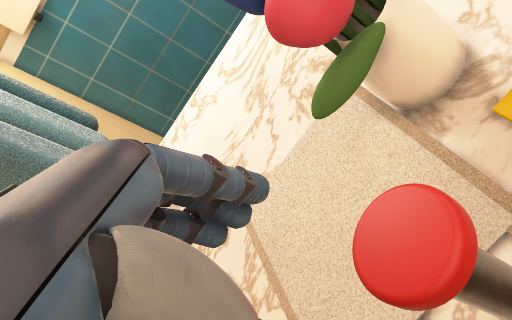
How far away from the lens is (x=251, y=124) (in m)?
1.107

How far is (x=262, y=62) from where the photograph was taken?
1.197 m

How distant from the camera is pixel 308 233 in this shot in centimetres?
77.3

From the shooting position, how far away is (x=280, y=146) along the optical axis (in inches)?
37.99

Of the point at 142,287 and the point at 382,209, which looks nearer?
the point at 142,287

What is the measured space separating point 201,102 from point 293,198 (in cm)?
69.2

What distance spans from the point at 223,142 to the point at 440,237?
104.4 centimetres

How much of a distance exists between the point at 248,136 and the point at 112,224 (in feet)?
3.316

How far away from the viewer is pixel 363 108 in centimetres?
79.1

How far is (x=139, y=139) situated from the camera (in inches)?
99.15

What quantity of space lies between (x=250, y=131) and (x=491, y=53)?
0.598 m

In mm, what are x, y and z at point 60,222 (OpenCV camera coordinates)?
(-34, 11, 74)

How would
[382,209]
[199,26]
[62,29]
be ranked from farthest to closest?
[199,26] > [62,29] > [382,209]

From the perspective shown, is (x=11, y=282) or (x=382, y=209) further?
(x=382, y=209)

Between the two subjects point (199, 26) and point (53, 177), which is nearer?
point (53, 177)

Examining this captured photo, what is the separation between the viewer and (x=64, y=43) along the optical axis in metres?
2.304

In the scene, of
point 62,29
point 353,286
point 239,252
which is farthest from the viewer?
point 62,29

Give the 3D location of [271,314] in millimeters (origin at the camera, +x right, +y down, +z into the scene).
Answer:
(29, 285, 776)

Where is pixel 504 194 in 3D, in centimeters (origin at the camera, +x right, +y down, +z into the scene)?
(31.4, 4.4, 53.3)

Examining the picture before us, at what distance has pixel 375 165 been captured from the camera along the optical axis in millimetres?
713

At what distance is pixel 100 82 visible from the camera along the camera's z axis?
8.107ft

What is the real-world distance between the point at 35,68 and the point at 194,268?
8.524 feet

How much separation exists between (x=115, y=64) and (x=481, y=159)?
224.7cm
